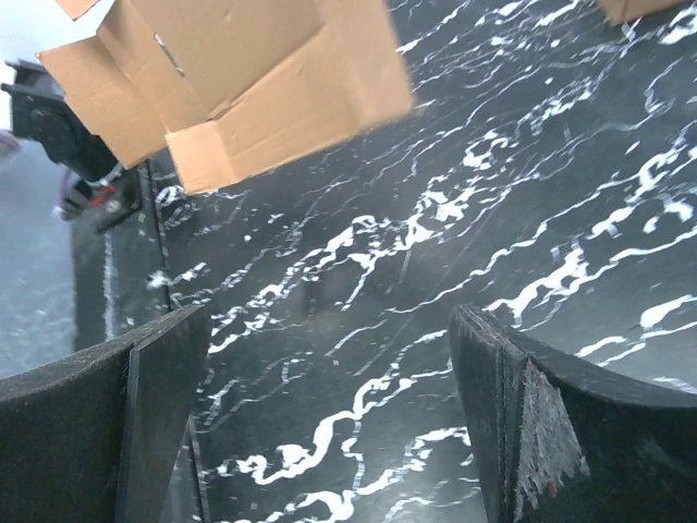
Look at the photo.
Depth of the spot at 604,481 from the viewer? Use a full sentence. -> The distance between the lens and the spot at 604,481 is 66 mm.
For the spot at 246,324 and the spot at 70,303, whose distance to the camera is larger? Use a full sentence. -> Comparing the spot at 70,303 and the spot at 246,324, the more distant object is the spot at 70,303.
If I'm looking through this camera, how far away is the spot at 191,270? Use a full sentence. -> Looking through the camera, the spot at 191,270 is about 438 mm away.
